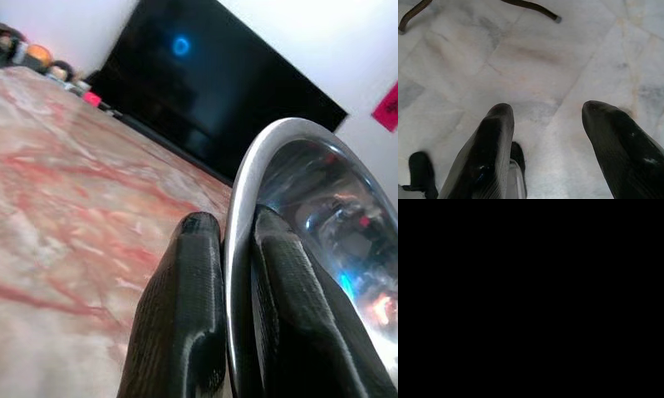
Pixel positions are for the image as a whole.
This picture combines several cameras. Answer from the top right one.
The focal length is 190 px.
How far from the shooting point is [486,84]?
2.218 ft

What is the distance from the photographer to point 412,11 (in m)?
0.607

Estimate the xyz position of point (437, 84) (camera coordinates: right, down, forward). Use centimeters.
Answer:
(-34.9, -5.6, 67.6)

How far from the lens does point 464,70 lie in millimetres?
685

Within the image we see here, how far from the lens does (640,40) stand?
0.727 m

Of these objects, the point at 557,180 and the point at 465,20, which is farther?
the point at 465,20

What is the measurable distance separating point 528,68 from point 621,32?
0.403 m

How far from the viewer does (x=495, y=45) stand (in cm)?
70.2

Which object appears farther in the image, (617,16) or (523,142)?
(617,16)

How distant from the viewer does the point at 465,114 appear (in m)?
0.657

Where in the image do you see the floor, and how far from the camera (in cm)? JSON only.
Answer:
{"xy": [533, 65], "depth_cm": 69.0}

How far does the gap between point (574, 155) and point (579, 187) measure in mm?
105

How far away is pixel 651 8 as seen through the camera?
30.49 inches

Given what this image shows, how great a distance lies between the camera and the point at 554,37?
71.2 centimetres

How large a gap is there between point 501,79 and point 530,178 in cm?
36.3

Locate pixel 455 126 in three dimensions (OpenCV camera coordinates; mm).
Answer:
(-268, 97, 649)

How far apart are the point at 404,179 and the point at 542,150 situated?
0.482 meters
